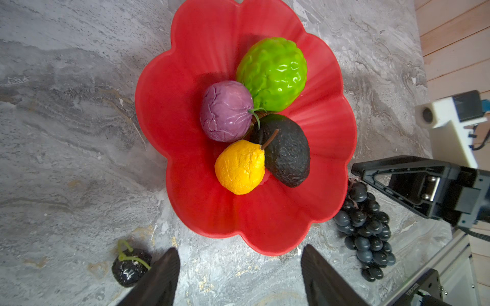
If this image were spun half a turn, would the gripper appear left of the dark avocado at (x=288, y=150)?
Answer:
no
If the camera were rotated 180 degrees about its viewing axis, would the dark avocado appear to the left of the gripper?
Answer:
yes
